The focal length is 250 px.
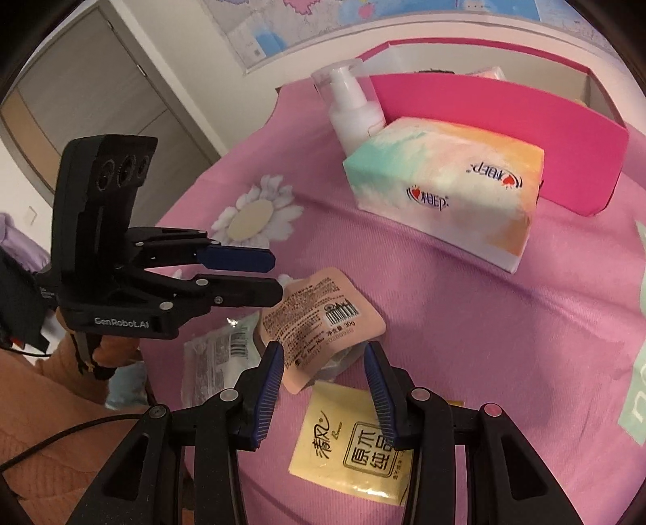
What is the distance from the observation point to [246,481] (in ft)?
0.385

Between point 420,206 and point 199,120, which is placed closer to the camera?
point 420,206

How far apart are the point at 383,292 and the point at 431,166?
8.3 cm

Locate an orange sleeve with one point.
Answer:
(60,403)

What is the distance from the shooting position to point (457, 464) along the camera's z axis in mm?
87

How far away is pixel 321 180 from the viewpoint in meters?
0.243

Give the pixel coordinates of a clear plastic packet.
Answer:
(217, 356)

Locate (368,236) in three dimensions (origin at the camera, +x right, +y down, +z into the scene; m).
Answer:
(0.033, -0.037, 0.184)

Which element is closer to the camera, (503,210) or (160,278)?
(503,210)

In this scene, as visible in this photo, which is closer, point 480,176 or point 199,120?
point 480,176

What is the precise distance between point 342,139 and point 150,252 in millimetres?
177

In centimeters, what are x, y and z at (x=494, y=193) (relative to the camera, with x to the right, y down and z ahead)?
(8.5, -4.6, 9.7)

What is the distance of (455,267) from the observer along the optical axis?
0.471ft

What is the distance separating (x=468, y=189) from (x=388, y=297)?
0.081 metres

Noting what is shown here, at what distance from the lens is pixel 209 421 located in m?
0.062

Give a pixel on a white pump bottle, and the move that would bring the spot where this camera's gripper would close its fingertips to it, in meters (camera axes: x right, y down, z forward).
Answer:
(355, 109), offset (0.022, -0.172, 0.028)

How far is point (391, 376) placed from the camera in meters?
0.088

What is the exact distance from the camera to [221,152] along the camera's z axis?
4.030ft

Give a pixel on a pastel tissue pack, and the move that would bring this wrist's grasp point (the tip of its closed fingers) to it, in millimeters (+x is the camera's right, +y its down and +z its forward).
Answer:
(443, 190), offset (62, -87, -14)

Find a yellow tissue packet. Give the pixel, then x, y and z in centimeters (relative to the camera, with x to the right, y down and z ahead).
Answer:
(347, 444), at (1.0, 7.0, 9.3)

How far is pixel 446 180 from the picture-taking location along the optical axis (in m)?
0.114

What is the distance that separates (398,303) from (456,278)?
4.1cm

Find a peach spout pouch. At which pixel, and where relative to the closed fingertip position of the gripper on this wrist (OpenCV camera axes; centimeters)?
(319, 314), offset (-0.5, -1.9, 1.7)
